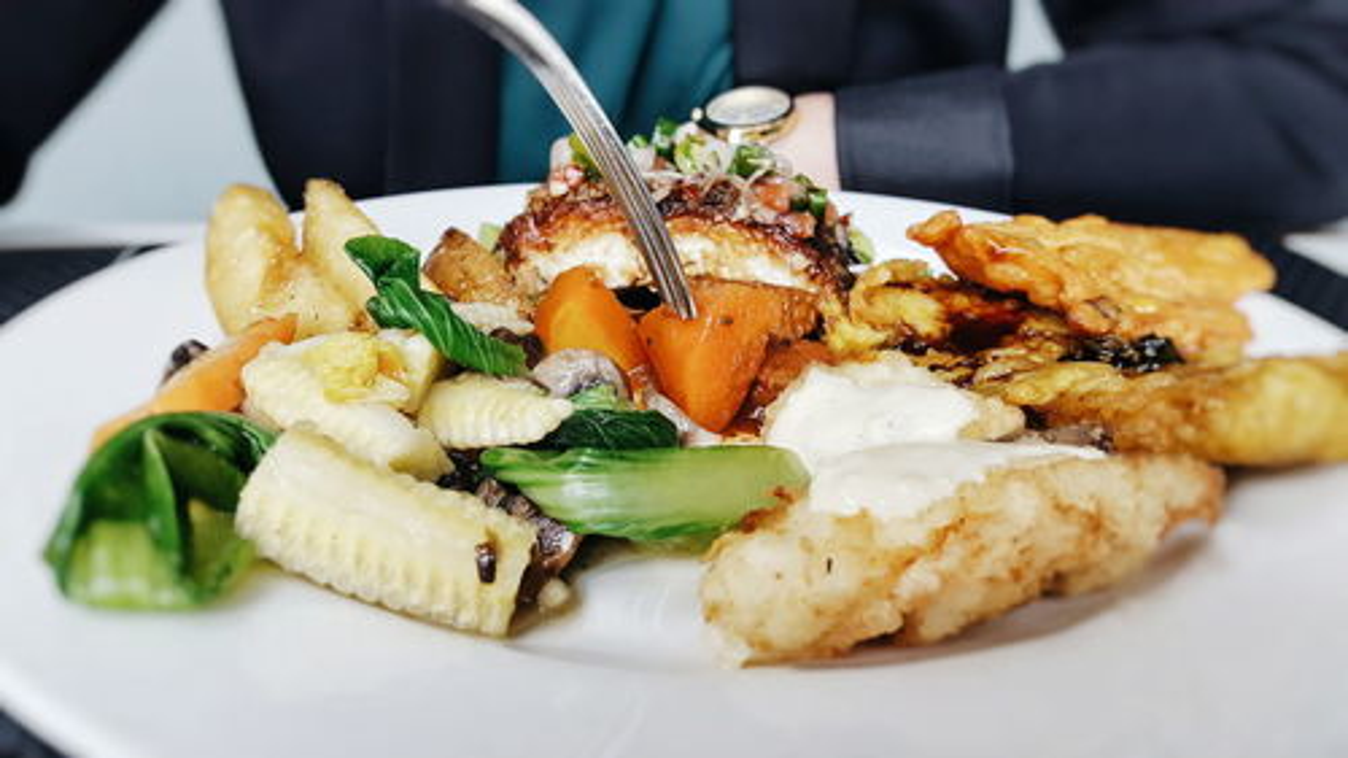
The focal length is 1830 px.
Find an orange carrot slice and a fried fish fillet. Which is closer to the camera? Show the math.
Orange carrot slice: at (208, 376), depth: about 36.7 cm
Fried fish fillet: at (944, 554), depth: about 32.7 cm
Depths: 32.7 < 36.7
Closer to the camera: fried fish fillet
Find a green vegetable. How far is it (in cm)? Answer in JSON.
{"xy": [651, 486], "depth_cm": 36.4}
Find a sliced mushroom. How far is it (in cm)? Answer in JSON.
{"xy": [578, 373], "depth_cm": 38.9}
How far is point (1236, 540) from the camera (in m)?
0.326
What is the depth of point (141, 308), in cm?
43.1
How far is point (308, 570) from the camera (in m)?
0.329
